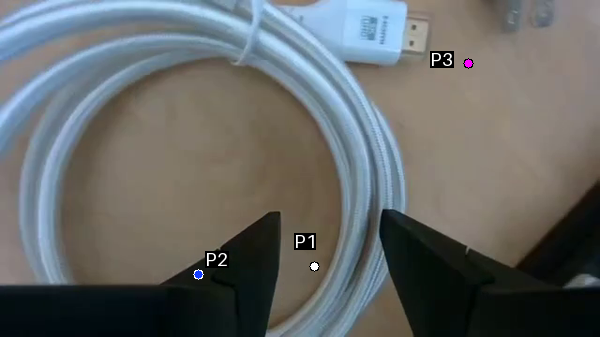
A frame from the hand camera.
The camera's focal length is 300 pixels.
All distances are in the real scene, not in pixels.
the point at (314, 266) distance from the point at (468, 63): 102 millimeters
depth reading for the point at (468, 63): 115 millimeters
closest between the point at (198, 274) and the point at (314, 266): the point at (198, 274)
